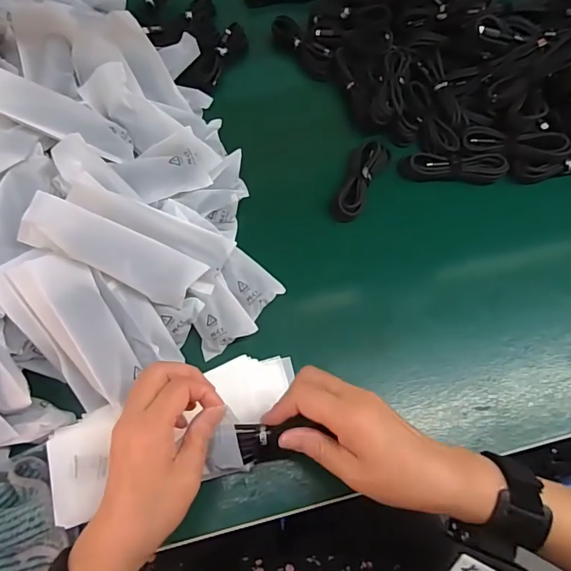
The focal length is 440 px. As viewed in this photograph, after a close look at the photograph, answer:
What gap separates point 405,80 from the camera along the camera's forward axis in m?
0.53

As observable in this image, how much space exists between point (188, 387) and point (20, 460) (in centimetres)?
17.3

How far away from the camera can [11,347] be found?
1.216 feet

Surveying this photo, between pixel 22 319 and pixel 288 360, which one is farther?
pixel 288 360

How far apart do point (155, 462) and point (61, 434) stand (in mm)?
139

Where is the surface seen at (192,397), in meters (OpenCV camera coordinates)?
(-0.068, 0.081, 0.316)

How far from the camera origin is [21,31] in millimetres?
422

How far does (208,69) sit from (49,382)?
0.41 m

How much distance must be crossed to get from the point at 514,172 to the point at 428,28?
215mm

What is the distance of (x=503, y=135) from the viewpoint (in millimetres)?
515

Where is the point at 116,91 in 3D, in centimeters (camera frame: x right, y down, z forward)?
(-17.2, -19.7, 43.2)

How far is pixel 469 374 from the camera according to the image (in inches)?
16.94

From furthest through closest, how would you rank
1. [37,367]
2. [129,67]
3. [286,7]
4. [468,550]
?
[286,7] → [129,67] → [37,367] → [468,550]

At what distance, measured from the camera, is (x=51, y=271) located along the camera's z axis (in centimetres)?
34.5

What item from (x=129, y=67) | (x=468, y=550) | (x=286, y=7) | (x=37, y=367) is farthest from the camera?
(x=286, y=7)

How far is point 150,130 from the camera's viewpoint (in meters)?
0.45

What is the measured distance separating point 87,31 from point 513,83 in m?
0.47

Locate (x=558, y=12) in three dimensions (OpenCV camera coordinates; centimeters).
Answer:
(34.8, -35.1, 58.6)

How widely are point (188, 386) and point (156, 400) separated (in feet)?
0.08

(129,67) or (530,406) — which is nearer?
(530,406)

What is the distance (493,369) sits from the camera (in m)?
0.43

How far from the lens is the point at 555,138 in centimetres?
49.7
